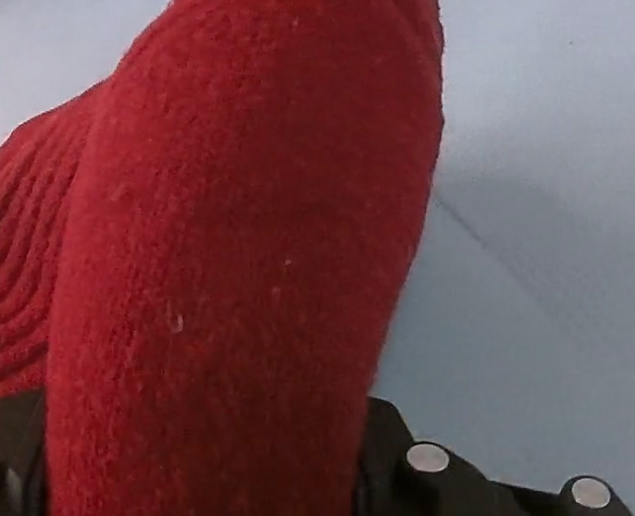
**Question:** Point column 634, row 335 or point column 10, row 238, farther from camera?
**Answer:** point column 634, row 335

**Question:** how much farther is point column 596, row 302 compared to point column 406, row 499
Use centimetres.
**Answer:** 12.2

**Question:** I wonder if point column 623, row 196 is further away from the camera than point column 103, row 67.
**Answer:** nope

**Question:** what's the real distance point column 596, row 302 to point column 409, row 418
Use centimetres.
**Answer:** 8.3

**Question:** What's the camera depth reading for point column 409, row 418 in centimetres?
**Answer:** 20.2

**Question:** How far is it from point column 10, row 238 over to point column 103, row 67 in centimetres?
**Answer:** 31.4

**Question:** How far is it from point column 634, row 335 over to point column 406, row 499 in centimetres?
**Answer:** 15.2

